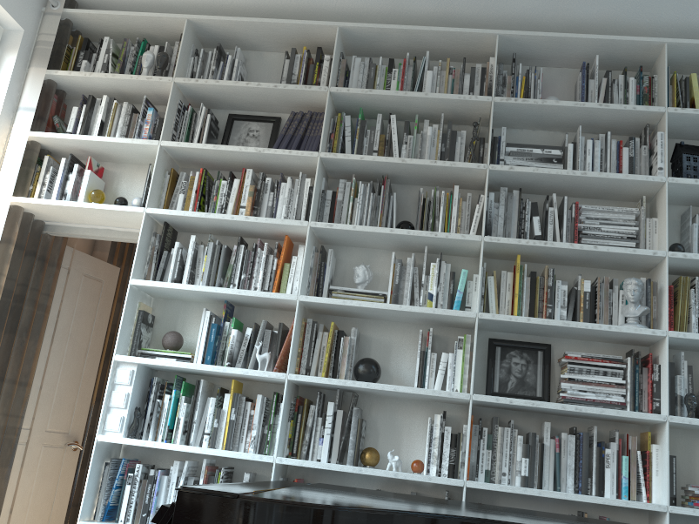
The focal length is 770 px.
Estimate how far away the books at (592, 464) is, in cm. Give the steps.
Endpoints: (592, 425), (592, 495)
Physical size ≈ 31.4 cm
Size in pixels = 495 - 425 = 70 px
Depth = focal length × physical size / size in pixels = 770 × 31.4 / 70 = 345.4 cm
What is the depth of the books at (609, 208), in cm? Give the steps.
Endpoints: (580, 207), (638, 210)
Physical size ≈ 29.1 cm
Size in pixels = √((638 - 580)² + (210 - 207)²) = 58 px
Depth = focal length × physical size / size in pixels = 770 × 29.1 / 58 = 386.3 cm
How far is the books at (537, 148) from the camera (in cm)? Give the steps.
Endpoints: (505, 148), (563, 149)
Physical size ≈ 30.2 cm
Size in pixels = √((563 - 505)² + (149 - 148)²) = 58 px
Depth = focal length × physical size / size in pixels = 770 × 30.2 / 58 = 400.9 cm
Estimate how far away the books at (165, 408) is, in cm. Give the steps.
Endpoints: (171, 382), (159, 441)
Physical size ≈ 29.2 cm
Size in pixels = √((171 - 159)² + (441 - 382)²) = 60 px
Depth = focal length × physical size / size in pixels = 770 × 29.2 / 60 = 374.7 cm
